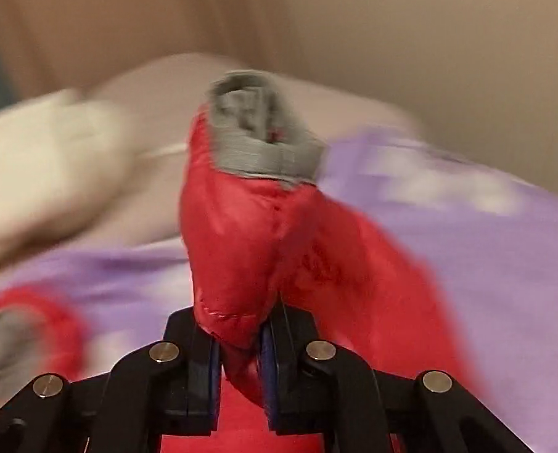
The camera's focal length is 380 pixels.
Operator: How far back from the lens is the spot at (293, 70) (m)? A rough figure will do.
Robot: about 1.25 m
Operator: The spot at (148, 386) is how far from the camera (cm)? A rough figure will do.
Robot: about 7 cm
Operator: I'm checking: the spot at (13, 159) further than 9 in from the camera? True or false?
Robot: true
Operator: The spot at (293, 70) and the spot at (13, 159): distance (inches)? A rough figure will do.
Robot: about 41 in
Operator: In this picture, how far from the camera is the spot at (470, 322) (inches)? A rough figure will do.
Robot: about 11 in
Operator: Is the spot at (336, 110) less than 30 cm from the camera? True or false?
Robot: false
